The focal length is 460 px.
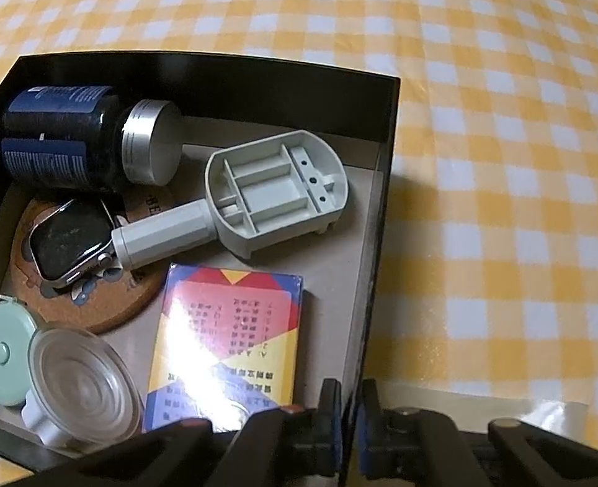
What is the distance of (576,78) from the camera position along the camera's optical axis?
0.277 metres

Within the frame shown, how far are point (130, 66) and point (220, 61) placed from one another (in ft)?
0.154

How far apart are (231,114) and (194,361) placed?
4.71 inches

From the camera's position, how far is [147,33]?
0.299 metres

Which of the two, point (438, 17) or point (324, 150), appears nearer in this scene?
point (324, 150)

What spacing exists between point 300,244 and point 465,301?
0.085 meters

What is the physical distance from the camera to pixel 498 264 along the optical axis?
0.218 meters

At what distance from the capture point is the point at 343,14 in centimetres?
29.6

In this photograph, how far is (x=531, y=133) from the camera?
0.253 meters

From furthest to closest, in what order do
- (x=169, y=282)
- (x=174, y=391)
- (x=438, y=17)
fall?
(x=438, y=17)
(x=169, y=282)
(x=174, y=391)

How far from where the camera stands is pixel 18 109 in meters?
0.193

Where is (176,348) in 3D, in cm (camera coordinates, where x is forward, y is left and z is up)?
(18.4, 5.2, -4.3)

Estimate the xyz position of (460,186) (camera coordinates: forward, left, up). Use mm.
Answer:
(237, -87, 32)

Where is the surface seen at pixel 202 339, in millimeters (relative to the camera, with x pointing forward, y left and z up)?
(186, 40, -39)

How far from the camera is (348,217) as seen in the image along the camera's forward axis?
0.227 metres

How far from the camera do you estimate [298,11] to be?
299 millimetres

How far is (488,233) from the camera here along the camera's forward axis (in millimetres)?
226

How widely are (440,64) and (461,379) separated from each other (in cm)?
19.7

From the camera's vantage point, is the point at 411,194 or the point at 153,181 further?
the point at 411,194

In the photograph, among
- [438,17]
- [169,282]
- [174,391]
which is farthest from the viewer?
[438,17]

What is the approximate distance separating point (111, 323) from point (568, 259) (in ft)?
0.775

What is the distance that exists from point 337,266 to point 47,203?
163 millimetres

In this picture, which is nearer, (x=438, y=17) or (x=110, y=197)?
(x=110, y=197)
